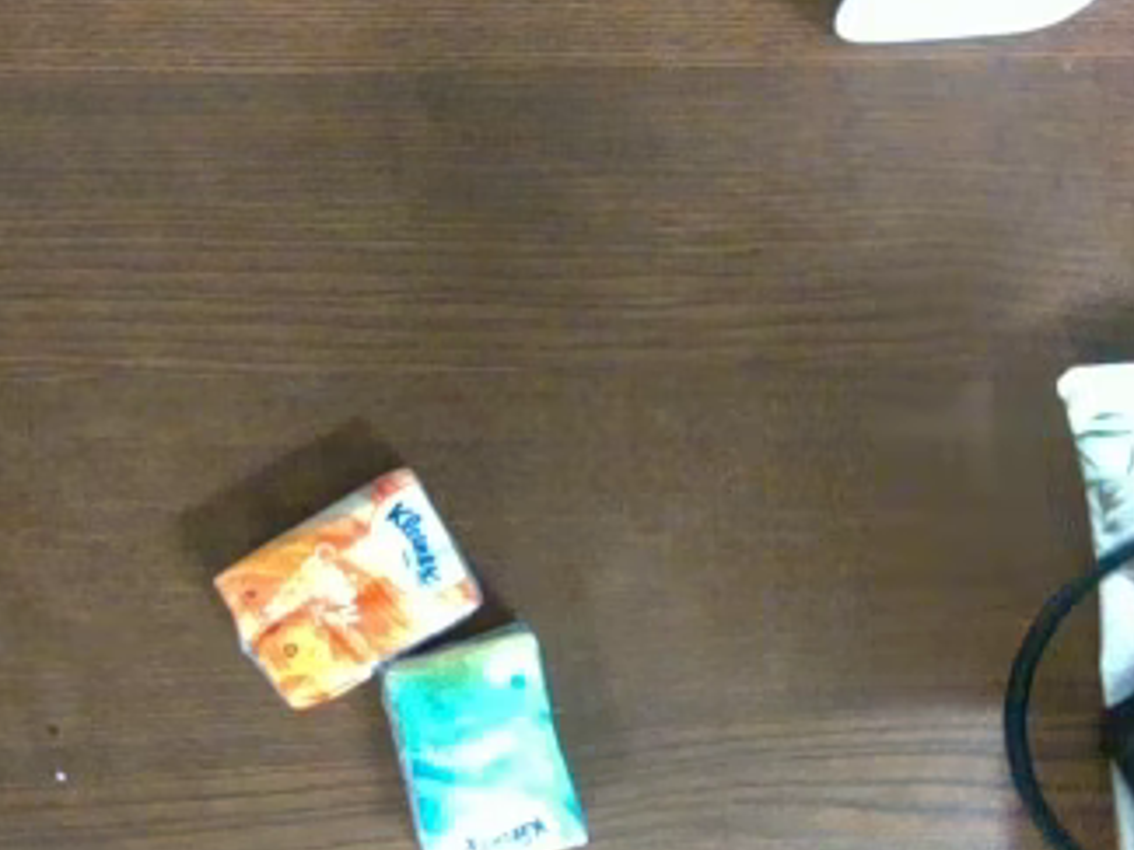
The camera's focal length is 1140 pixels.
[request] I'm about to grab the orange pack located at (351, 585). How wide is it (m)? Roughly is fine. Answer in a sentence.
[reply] Side to side, the width of the orange pack located at (351, 585) is about 0.05 meters.
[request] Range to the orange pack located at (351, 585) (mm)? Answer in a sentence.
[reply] The orange pack located at (351, 585) sits 373 millimeters from the camera.
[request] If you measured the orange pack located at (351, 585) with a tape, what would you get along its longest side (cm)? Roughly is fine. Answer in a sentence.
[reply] The real-world length of the orange pack located at (351, 585) comes to approximately 7 centimeters.
